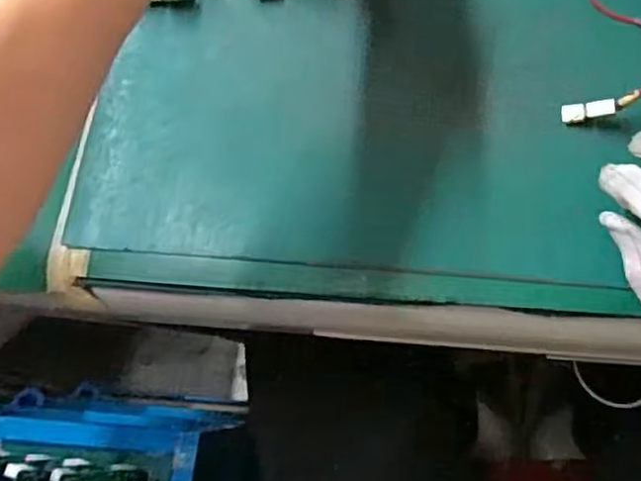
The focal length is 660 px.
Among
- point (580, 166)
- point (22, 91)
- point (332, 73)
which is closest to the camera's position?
point (22, 91)

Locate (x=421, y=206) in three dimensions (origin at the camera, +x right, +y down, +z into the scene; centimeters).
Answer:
(6.1, -2.1, 38.8)

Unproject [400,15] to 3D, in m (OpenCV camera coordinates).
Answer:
(0.051, -0.145, 0.409)

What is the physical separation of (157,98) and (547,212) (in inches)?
9.70

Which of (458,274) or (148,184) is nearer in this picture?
(458,274)

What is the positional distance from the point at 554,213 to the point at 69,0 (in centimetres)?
26.8

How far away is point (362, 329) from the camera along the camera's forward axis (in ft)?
1.448

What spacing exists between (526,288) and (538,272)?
0.011 m

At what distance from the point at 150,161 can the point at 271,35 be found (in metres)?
0.106

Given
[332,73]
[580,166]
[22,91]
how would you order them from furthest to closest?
[332,73]
[580,166]
[22,91]

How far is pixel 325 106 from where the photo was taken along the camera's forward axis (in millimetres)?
406

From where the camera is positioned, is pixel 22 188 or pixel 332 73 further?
pixel 332 73

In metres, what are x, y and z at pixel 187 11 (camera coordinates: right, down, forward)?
(-0.083, -0.150, 0.437)

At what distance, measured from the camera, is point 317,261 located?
39.5 centimetres

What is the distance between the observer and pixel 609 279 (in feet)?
1.183

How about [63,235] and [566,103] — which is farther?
[63,235]

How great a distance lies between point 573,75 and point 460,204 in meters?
0.106

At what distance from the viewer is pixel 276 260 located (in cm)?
39.9

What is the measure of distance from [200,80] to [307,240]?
12.2 cm

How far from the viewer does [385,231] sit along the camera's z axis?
391 millimetres

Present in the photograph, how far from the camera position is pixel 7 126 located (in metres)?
0.236

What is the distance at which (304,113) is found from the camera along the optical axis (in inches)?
16.04

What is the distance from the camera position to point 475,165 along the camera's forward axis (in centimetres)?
38.2
